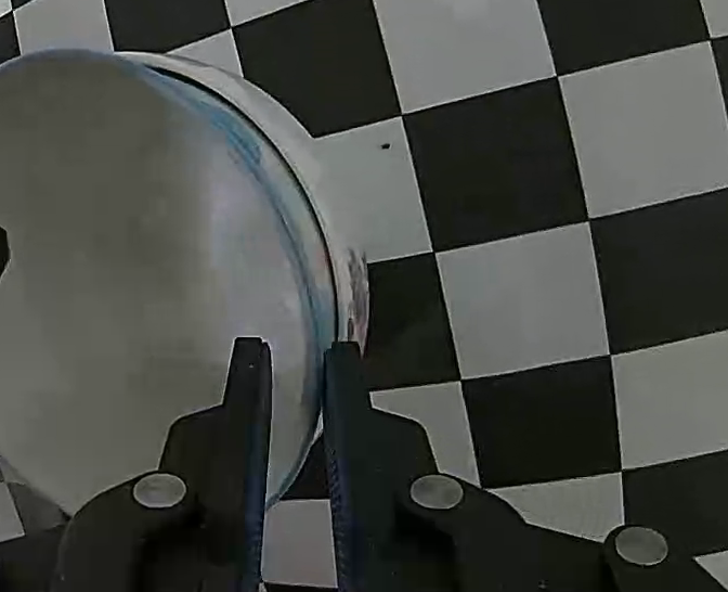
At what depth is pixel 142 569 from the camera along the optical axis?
68 millimetres

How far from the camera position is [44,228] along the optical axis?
0.139 metres

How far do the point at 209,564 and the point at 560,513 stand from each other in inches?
5.80

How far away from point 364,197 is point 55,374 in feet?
0.310

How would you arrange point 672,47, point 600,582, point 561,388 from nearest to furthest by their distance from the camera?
point 600,582
point 672,47
point 561,388

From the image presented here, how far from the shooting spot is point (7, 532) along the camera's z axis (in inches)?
11.05

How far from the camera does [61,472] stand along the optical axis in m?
0.154

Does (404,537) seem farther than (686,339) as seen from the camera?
No

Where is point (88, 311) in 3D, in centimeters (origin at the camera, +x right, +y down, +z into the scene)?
(-6.5, 0.5, 15.0)

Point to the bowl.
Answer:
[124, 275]

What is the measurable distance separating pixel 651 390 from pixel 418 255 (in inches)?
3.02

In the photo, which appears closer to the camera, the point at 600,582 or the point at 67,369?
the point at 600,582

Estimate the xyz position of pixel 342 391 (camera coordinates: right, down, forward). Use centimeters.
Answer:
(-0.3, 1.5, 10.5)

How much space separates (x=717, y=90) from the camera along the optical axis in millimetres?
147

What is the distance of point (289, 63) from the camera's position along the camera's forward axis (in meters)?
0.177

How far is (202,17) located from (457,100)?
80 millimetres

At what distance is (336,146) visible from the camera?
0.181 meters

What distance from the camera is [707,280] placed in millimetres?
161
